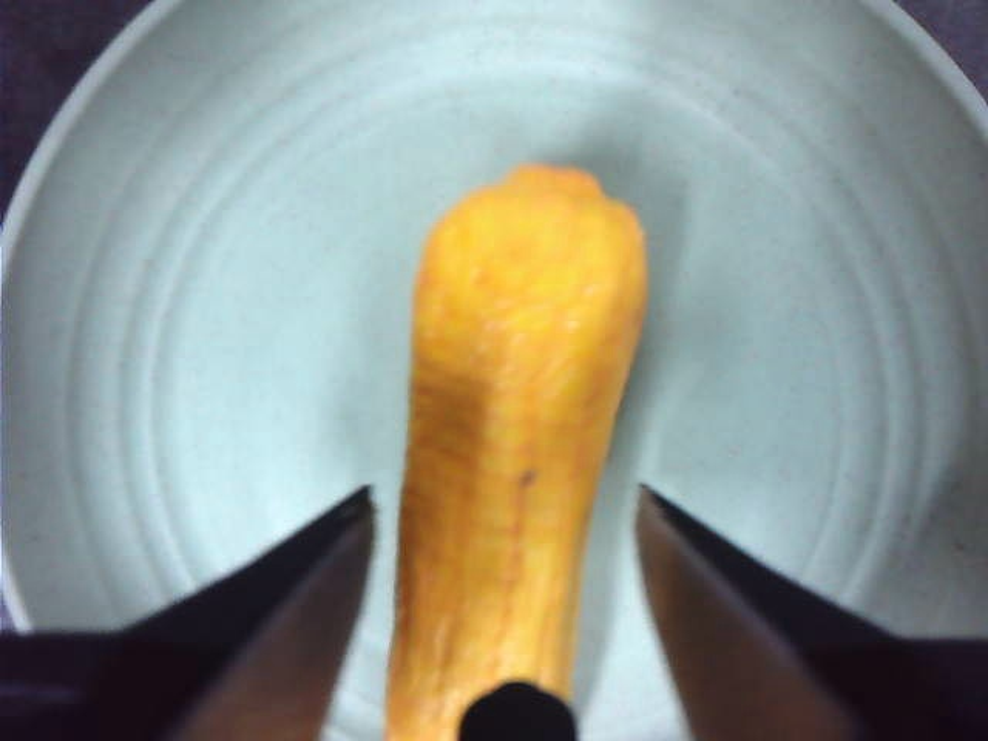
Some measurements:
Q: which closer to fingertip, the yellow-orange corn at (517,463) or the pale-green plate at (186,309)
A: The yellow-orange corn
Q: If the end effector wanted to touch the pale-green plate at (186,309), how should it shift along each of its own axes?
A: Left: 6.8 cm / up: 3.0 cm / forward: 2.9 cm
